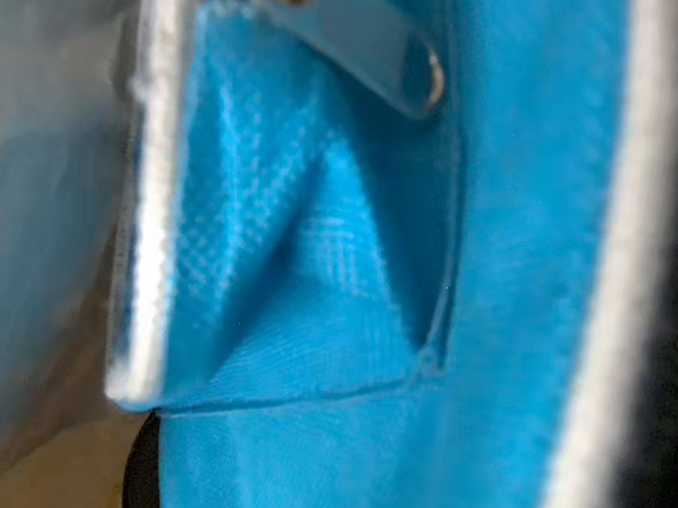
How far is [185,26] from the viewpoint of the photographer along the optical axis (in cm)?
7.0

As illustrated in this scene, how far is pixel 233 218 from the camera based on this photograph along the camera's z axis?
77mm

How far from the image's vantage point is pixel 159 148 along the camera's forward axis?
0.07 m

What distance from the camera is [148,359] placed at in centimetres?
8.3

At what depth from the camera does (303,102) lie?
70 millimetres

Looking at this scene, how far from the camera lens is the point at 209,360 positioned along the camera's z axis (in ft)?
0.28

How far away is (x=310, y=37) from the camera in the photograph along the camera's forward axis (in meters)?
0.07
